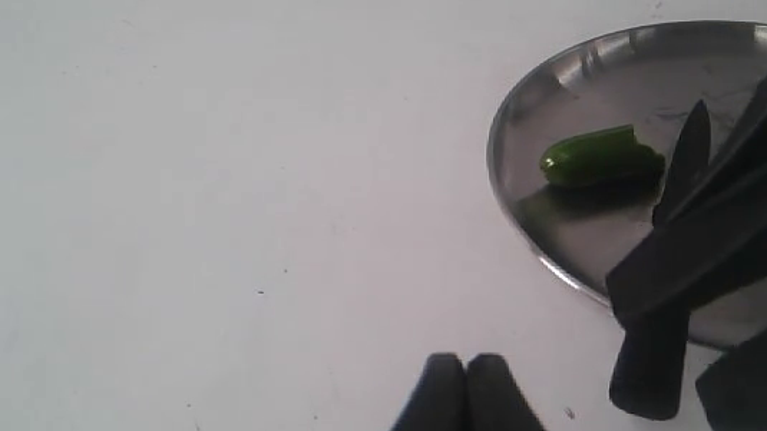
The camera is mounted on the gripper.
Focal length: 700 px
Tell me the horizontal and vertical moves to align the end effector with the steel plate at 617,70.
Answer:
Right by 9.6 cm; up by 0.4 cm
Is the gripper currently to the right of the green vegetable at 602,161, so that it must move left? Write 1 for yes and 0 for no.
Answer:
0
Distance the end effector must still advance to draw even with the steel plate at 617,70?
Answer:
33.6 cm
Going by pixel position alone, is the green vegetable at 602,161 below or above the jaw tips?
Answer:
Above
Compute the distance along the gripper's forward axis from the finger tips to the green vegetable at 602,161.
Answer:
23.2 cm
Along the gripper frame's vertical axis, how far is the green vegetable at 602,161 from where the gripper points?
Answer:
Down by 2.4 cm
